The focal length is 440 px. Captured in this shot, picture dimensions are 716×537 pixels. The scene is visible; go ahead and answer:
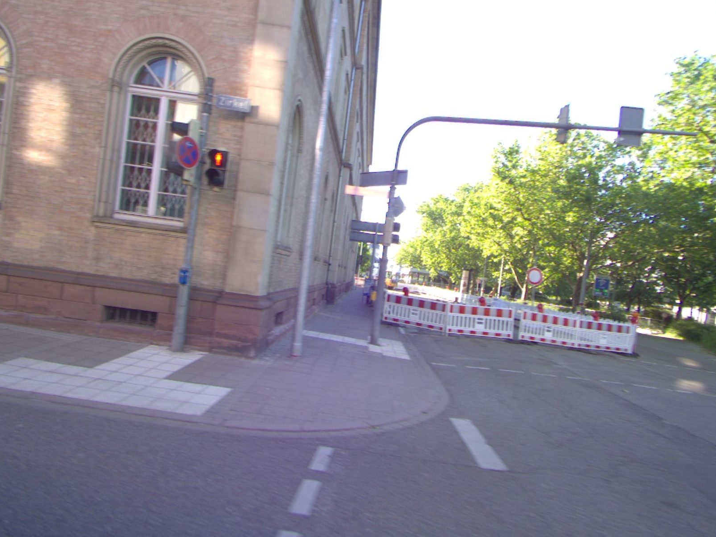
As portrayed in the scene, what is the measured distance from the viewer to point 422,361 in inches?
363

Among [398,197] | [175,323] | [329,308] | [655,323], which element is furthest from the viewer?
[655,323]

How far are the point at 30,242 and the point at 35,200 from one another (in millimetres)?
638

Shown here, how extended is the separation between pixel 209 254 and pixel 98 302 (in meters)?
1.82

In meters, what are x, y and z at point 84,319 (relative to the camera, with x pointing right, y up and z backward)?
(-4.20, -0.76, -6.86)

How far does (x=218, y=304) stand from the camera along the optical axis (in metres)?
6.74

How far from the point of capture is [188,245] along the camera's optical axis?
259 inches

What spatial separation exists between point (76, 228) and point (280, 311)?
3.64 m

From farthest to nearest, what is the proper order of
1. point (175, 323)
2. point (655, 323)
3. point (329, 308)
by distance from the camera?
1. point (655, 323)
2. point (329, 308)
3. point (175, 323)

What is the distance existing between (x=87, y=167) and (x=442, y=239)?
61.6m

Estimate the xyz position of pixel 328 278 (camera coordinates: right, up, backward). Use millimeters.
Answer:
(-1278, -417, -19121)

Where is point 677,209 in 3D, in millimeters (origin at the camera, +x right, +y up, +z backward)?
(21456, 3807, -29327)

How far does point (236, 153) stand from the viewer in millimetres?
6949

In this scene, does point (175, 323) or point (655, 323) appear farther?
point (655, 323)

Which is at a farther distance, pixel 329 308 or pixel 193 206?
pixel 329 308

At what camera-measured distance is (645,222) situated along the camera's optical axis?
26.6m

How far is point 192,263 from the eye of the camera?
6.96 m

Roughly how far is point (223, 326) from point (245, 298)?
0.51 metres

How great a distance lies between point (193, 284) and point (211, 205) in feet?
4.02

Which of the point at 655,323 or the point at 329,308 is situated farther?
the point at 655,323

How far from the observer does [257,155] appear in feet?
22.5

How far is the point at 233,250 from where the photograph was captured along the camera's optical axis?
6.85m

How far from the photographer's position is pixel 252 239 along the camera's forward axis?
6.83m
